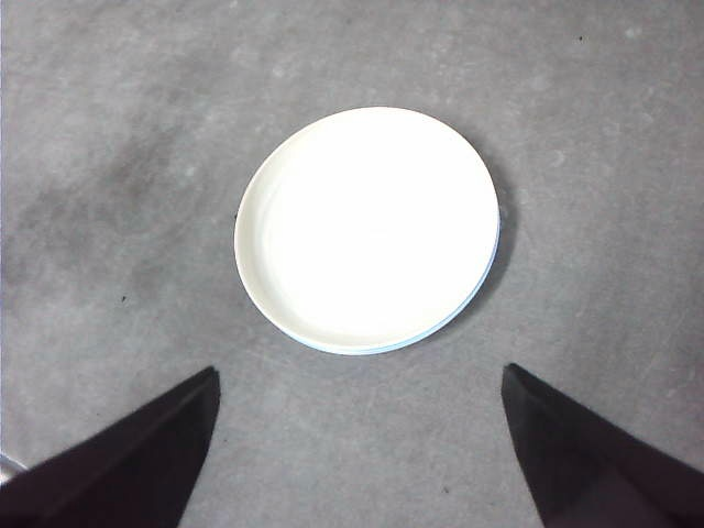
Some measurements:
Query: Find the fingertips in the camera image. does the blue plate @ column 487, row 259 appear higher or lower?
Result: higher
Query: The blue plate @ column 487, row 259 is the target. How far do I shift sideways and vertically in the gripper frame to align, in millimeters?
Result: 89 mm to the right, 52 mm down
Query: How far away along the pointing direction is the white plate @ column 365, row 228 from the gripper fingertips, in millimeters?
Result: 282 mm
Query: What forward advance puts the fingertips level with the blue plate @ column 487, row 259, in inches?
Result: 8.7 in
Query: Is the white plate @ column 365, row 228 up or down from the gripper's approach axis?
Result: down
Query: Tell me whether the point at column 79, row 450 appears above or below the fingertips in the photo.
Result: below
